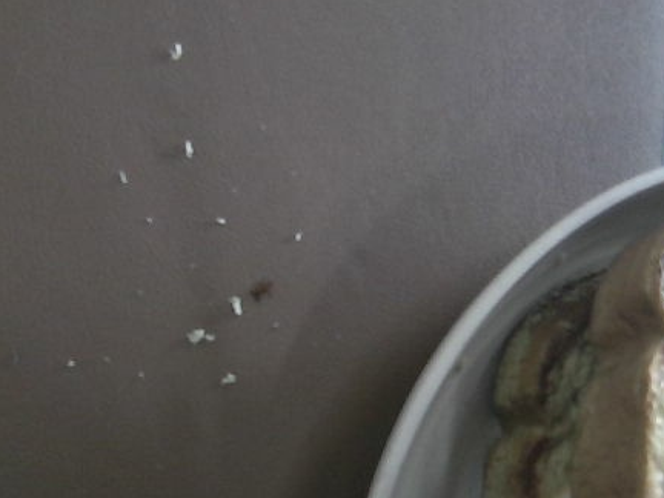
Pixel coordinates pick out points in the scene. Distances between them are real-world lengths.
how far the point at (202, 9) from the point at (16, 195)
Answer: 2.0 inches
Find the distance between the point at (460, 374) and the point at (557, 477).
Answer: 1.2 inches
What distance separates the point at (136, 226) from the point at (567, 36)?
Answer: 4.4 inches
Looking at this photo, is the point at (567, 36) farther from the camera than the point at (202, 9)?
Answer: Yes
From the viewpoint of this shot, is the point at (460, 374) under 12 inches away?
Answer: Yes
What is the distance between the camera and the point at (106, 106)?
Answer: 5.6 inches
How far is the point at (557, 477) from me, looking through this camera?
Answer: 5.3 inches
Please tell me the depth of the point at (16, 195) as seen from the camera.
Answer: 5.4 inches
